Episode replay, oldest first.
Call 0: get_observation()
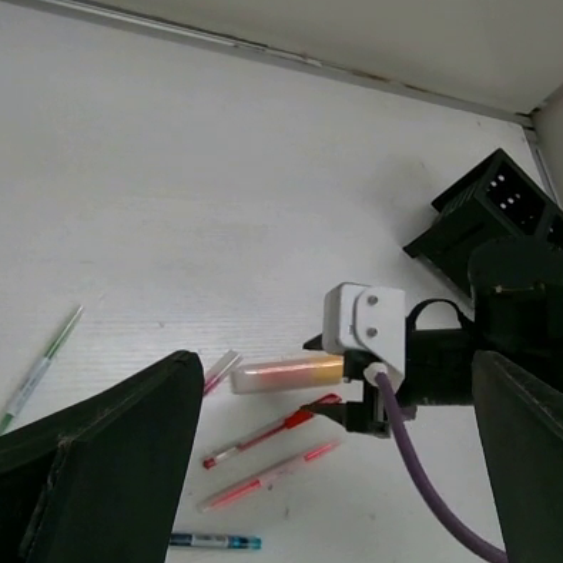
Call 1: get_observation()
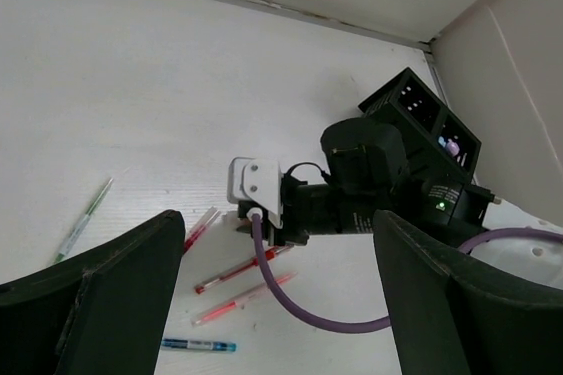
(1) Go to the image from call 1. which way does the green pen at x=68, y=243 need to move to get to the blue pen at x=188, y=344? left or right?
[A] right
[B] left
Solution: A
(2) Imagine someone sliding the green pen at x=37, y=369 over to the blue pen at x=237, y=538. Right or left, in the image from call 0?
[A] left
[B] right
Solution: B
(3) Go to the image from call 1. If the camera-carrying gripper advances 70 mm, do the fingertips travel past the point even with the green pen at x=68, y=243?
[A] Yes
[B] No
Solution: B
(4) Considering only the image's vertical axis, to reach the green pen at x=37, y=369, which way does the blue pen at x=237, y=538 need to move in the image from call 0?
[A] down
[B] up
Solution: B
